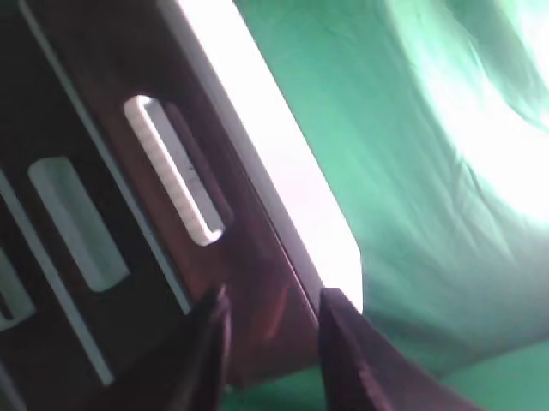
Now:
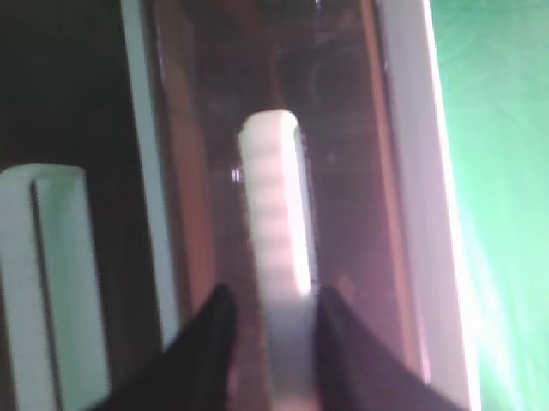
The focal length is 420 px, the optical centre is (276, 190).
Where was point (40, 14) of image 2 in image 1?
[18, 87]
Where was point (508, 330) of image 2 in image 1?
[388, 181]
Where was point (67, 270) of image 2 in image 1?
[82, 208]
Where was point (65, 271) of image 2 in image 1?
[81, 209]
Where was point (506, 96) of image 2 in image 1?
[336, 25]
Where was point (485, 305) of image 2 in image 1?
[369, 169]
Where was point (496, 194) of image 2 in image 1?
[352, 94]
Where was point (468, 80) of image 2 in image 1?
[309, 22]
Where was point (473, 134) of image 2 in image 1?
[324, 59]
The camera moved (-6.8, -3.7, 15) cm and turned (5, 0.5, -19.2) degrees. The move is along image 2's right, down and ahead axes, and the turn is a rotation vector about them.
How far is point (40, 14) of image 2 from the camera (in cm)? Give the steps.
Same point in image 1: (18, 87)
Lens distortion: small
Corrected for the turn = (18, 87) rotated by (-5, -0.5, 19.2) degrees = (61, 47)
Shift in y = 47 - 14 = 33 px
Pixels from centre = 47 - 190 = -143 px
Depth = (focal length · move down - pixels from centre · move ahead) / shift = (420 · (-3.7) - (-143) · 15) / 33 = (-1554 - (-2145)) / 33 = 591 / 33 = 17.9 cm
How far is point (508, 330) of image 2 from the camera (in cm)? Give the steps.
Same point in image 1: (388, 181)
Lens distortion: small
Corrected for the turn = (388, 181) rotated by (-5, -0.5, 19.2) degrees = (375, 254)
Shift in x = 375 - 508 = -133 px
Pixels from centre = 375 - 276 = 99 px
Depth = (focal length · move right - pixels from centre · move ahead) / shift = (420 · (-6.8) - 99 · 15) / (-133) = (-2856 - 1485) / (-133) = -4341 / (-133) = 32.6 cm
